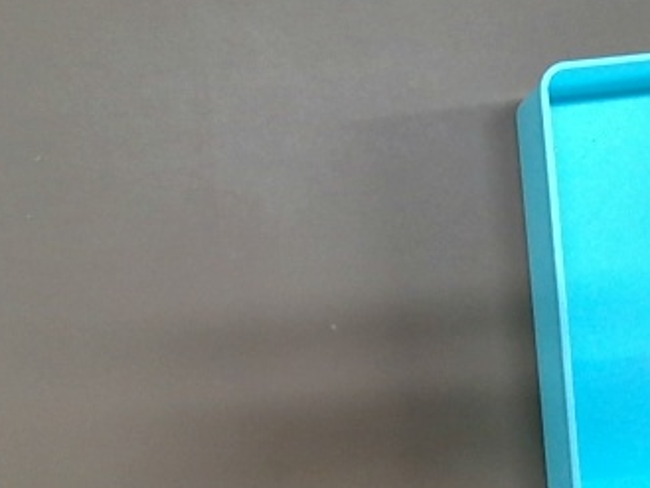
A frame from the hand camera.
Estimate the camera's range to the bin at (556, 378).
approx. 18.8 inches
I want to know how far the bin at (556, 378) is from point (508, 465).
approx. 4.0 inches
What depth does the camera see point (603, 406) at?
approx. 21.3 inches
If I'm looking through this camera, how far away is point (66, 50)?
approx. 20.8 inches
How far back from the lens is point (34, 457)?
approx. 21.7 inches
Range to point (18, 194)?
approx. 21.2 inches
